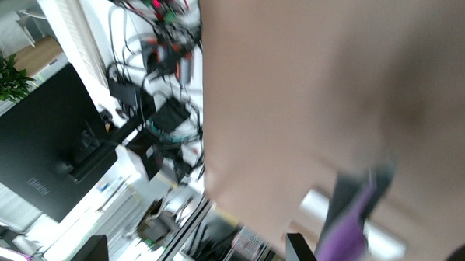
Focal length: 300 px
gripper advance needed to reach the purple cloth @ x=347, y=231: 17 cm
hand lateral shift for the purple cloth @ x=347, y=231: right by 16 cm
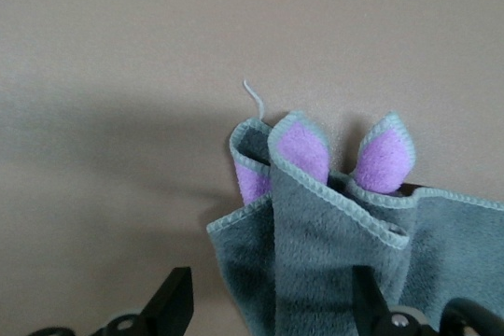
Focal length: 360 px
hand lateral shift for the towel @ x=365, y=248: right by 4 cm
